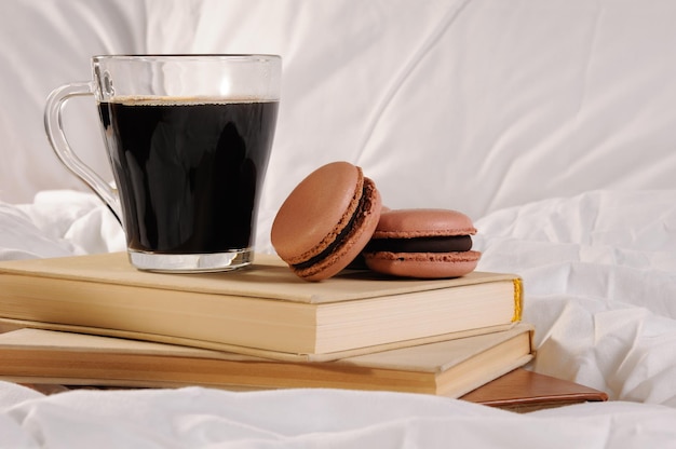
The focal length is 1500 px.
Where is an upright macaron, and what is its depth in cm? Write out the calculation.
Pixel: (326, 220)
Opposite edges: (292, 270), (361, 168)
Span in pixels = sqrt((361 - 292)^2 + (270 - 168)^2) = 123 px
Physical span ≈ 5.2 cm
Distance from the camera = focal length * physical span / span in pixels = 1500 * 5.2 / 123 = 63.4 cm
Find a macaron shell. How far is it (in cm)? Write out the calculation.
Pixel: (423, 263)
Opposite edges: (366, 263), (476, 263)
Span in pixels = 476 - 366 = 110 px
Physical span ≈ 4.8 cm
Distance from the camera = focal length * physical span / span in pixels = 1500 * 4.8 / 110 = 65.5 cm
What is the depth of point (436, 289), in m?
0.639
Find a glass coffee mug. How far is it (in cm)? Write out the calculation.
Pixel: (180, 152)
Opposite edges: (159, 55), (206, 271)
Span in pixels = sqrt((206 - 159)^2 + (271 - 55)^2) = 221 px
Physical span ≈ 10.0 cm
Distance from the camera = focal length * physical span / span in pixels = 1500 * 10.0 / 221 = 67.9 cm
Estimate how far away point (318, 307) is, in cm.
59.2
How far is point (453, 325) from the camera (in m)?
0.646
